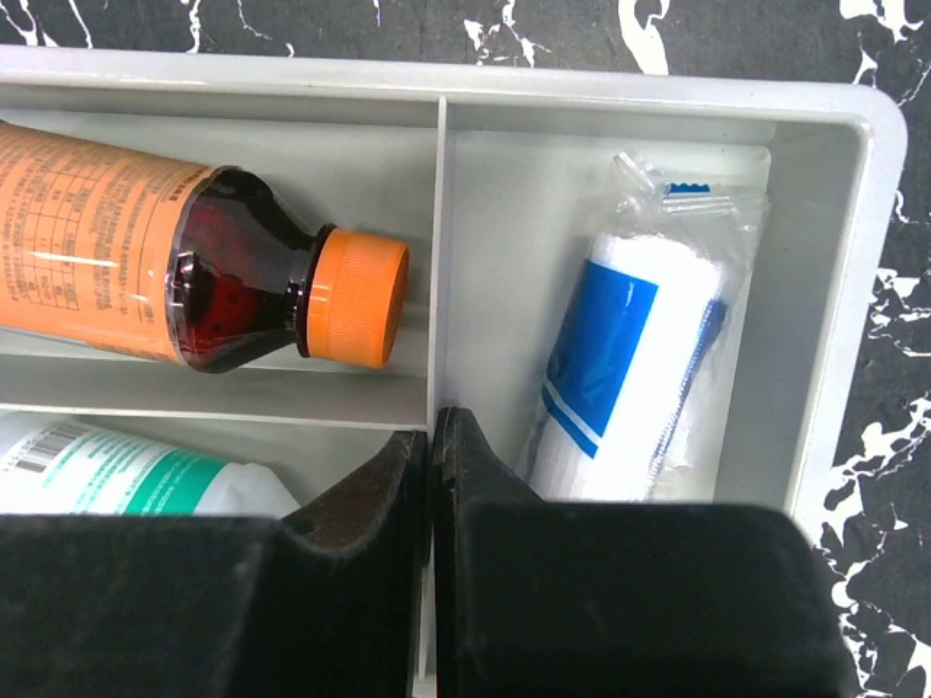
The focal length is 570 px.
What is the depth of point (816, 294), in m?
0.121
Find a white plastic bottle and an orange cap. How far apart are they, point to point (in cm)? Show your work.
White plastic bottle: pixel (63, 466), depth ≈ 13.3 cm
Orange cap: pixel (360, 277), depth ≈ 12.1 cm
Difference in the image plane ≈ 8.4 cm
Depth difference = 13.3 - 12.1 = 1.2 cm
Straight-line distance = √(difference in the image plane² + depth difference²) = √(8.4² + 1.2²) = 8.5 cm
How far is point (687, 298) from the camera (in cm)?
12.1
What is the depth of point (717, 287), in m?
0.124
